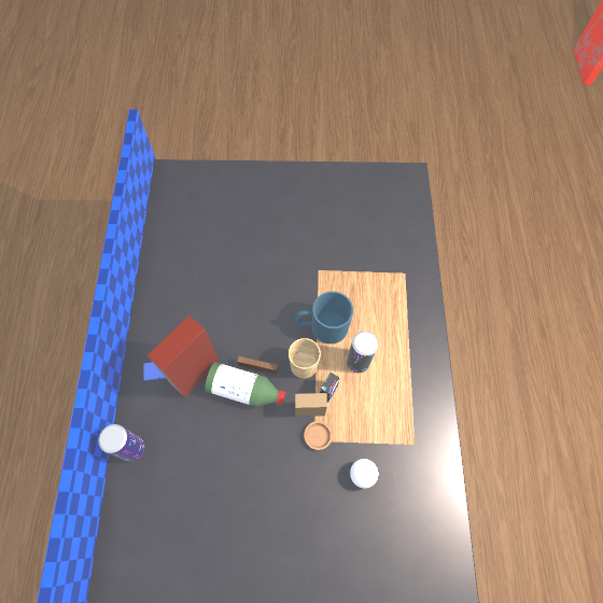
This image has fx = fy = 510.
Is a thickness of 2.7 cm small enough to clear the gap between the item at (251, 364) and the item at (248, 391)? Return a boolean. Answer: False
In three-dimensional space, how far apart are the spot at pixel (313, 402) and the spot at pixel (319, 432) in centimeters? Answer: 9.8
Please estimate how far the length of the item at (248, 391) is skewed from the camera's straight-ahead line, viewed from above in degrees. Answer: 75
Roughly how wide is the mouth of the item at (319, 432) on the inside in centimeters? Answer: 5.1
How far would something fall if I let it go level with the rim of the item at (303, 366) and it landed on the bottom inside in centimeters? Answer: 7.7
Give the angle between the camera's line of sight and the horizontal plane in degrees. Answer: 66
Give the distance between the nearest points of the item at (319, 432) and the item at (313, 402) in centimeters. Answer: 1.3
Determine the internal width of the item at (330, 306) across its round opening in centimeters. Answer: 8.0
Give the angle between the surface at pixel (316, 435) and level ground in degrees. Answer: 0
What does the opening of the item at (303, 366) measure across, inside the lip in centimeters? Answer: 6.4
